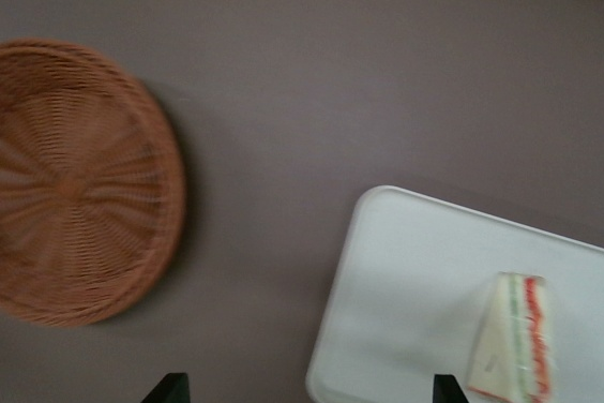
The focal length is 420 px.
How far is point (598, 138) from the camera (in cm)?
43.9
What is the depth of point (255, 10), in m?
0.445
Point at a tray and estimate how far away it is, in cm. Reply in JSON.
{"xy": [422, 260], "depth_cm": 46.4}
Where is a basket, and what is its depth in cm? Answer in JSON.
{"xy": [93, 189], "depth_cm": 46.4}
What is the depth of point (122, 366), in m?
0.503
